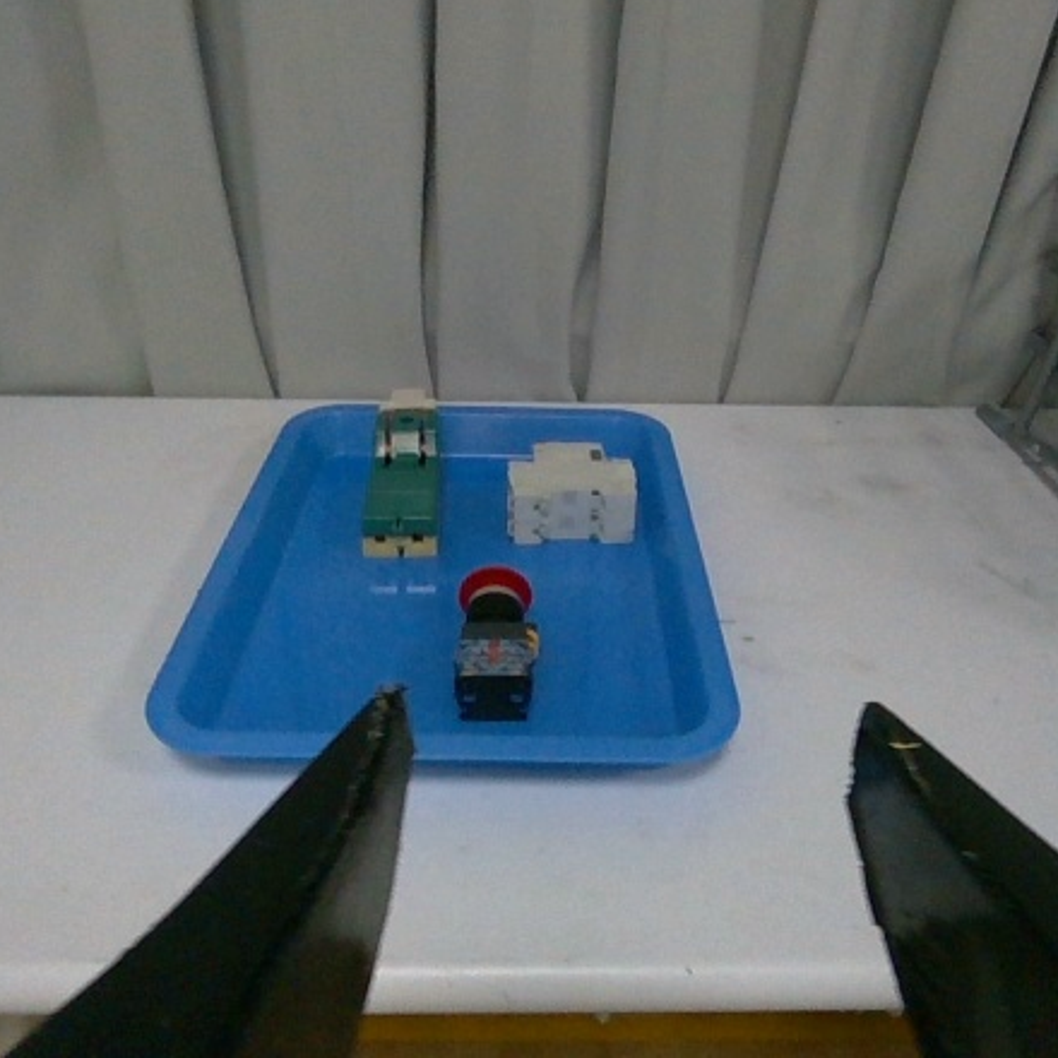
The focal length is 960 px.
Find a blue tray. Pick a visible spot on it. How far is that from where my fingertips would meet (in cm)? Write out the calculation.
Where the fingertips would meet: at (612, 697), depth ≈ 10.2 cm
Blue tray: at (265, 698), depth ≈ 48.1 cm
Ahead = object depth − fingertip depth = 48.1 − 10.2 = 37.9 cm
Right of the fingertips ≈ -14.0 cm
Down from the fingertips ≈ 8.0 cm
Distance = √(ahead² + right² + down²) = √(37.9² + (-14.0)² + 8.0²) = 41.2 cm
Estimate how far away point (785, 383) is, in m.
0.746
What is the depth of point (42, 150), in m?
0.648
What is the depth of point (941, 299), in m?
0.699
